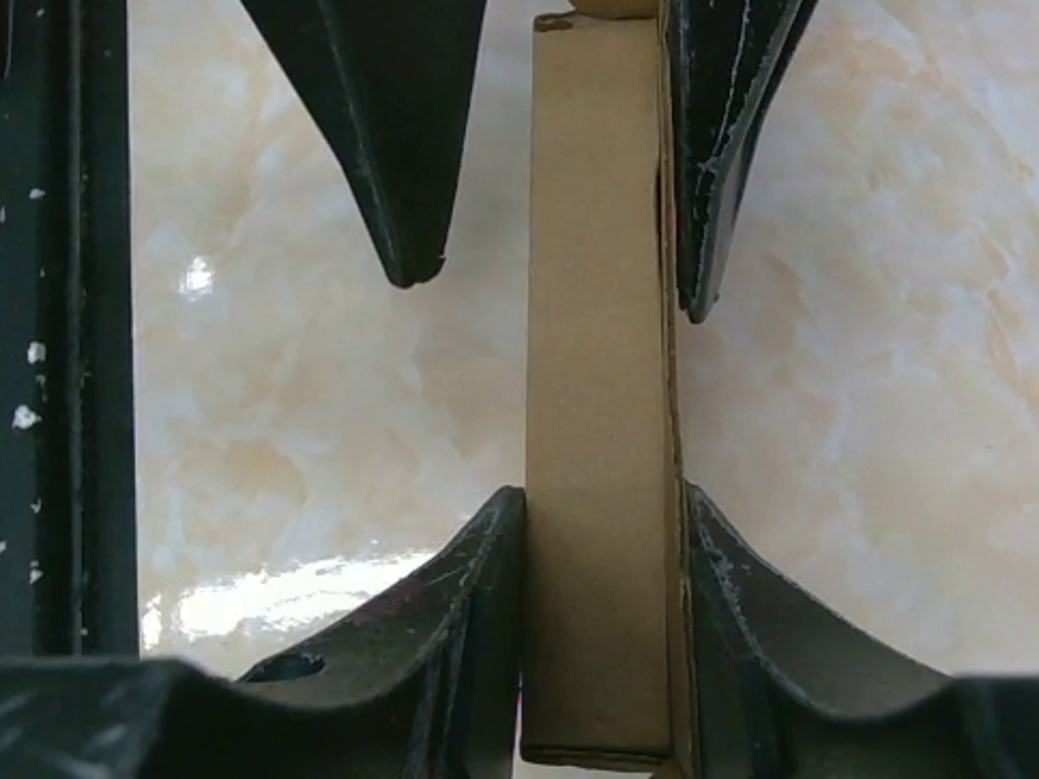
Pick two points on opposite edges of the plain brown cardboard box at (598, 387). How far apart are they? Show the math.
Actual span ≈ 2.4 cm
Opposite edges: (529, 387), (675, 387)
Apparent span = 675 - 529 = 146 px
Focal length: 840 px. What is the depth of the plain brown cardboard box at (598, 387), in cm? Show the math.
Distance from the camera = focal length · actual span / apparent span = 840 · 2.4 / 146 = 13.8 cm
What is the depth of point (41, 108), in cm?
22.7
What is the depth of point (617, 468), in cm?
13.6
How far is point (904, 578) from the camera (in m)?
0.231
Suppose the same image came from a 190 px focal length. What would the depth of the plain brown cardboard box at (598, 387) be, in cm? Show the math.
Distance from the camera = focal length · actual span / apparent span = 190 · 2.4 / 146 = 3.1 cm
